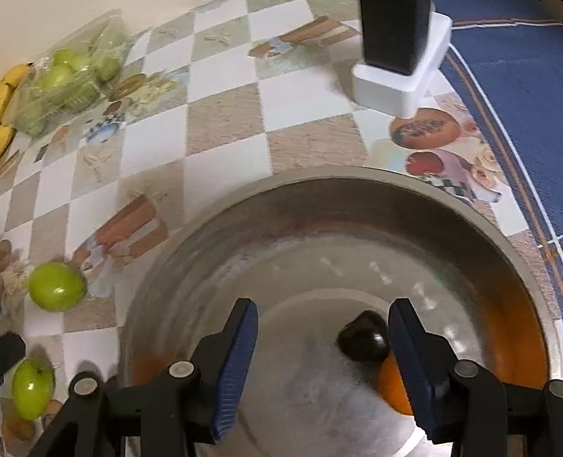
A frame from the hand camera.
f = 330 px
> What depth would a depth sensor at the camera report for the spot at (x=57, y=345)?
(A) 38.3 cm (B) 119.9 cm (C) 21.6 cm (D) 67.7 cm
C
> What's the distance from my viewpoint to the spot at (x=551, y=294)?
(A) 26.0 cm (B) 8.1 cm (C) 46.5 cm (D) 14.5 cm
D
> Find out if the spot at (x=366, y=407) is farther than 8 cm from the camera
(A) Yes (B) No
A
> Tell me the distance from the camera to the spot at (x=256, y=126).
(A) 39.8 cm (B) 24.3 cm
B
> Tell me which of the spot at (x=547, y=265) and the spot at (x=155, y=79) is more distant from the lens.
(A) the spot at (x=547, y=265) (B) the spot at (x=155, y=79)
B
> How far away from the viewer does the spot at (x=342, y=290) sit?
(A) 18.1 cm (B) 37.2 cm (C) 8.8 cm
A
